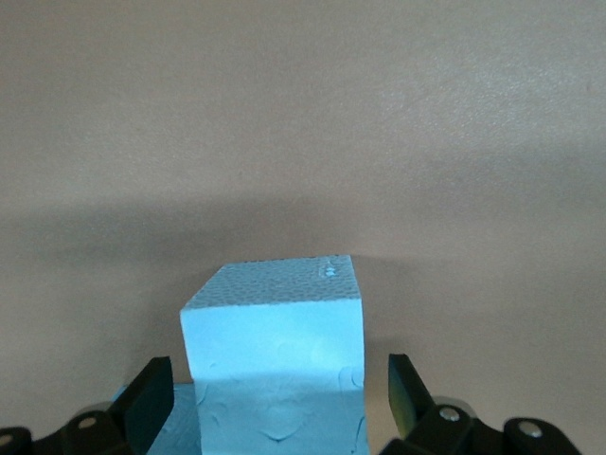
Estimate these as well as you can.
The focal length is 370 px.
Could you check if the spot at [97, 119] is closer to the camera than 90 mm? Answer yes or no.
No.
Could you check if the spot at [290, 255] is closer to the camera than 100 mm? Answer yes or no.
No.
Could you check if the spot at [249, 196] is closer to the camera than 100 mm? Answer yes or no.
No.
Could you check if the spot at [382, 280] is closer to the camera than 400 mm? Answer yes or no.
Yes.
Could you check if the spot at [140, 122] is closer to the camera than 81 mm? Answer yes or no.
No.
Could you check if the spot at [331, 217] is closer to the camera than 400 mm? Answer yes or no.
Yes.
